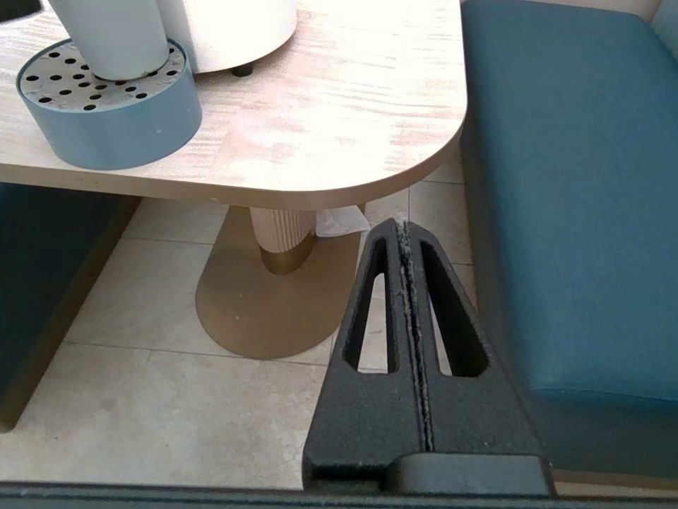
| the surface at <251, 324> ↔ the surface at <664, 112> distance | 100 cm |
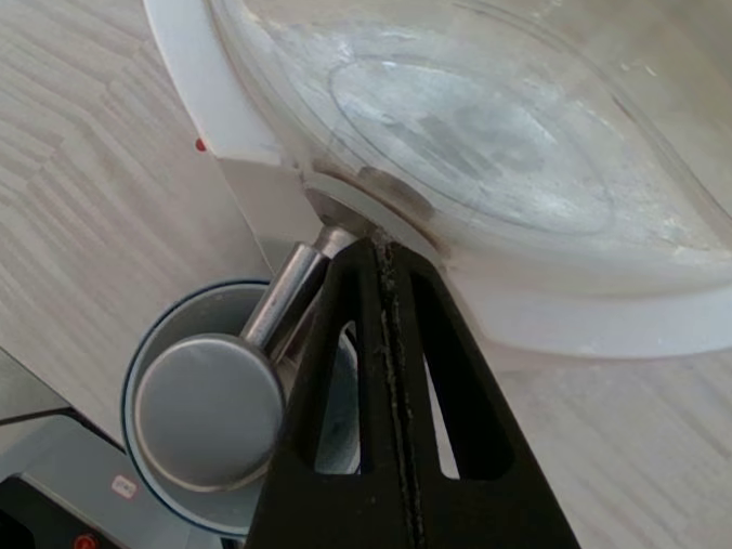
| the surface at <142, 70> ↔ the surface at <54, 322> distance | 15 cm |
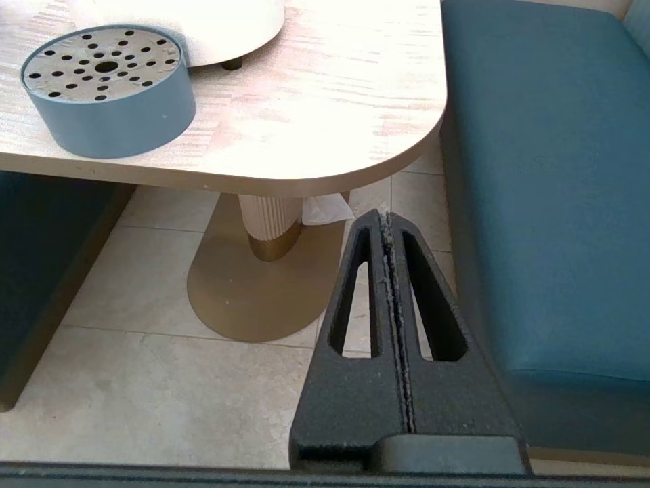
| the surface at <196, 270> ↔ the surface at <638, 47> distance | 127 cm |
